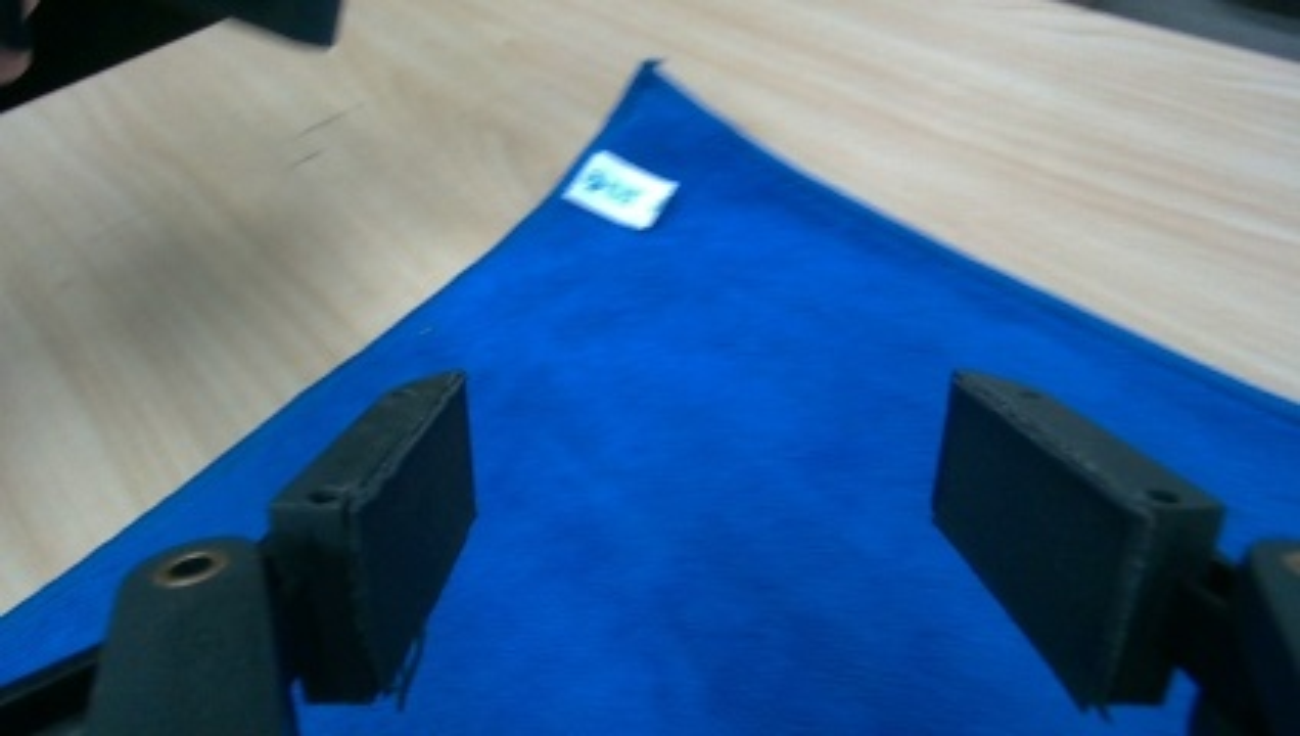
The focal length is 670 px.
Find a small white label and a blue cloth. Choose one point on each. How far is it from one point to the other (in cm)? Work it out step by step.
Small white label: pixel (614, 191), depth ≈ 24.3 cm
Blue cloth: pixel (709, 587), depth ≈ 16.0 cm
Gap in the image plane ≈ 12.0 cm
Depth gap = 24.3 - 16.0 = 8.3 cm
Total distance = sqrt(gap in the image plane^2 + depth gap^2) = sqrt(12.0^2 + 8.3^2) = 14.6 cm
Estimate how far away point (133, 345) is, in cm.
23.1
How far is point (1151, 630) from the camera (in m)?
0.066
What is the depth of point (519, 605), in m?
0.162
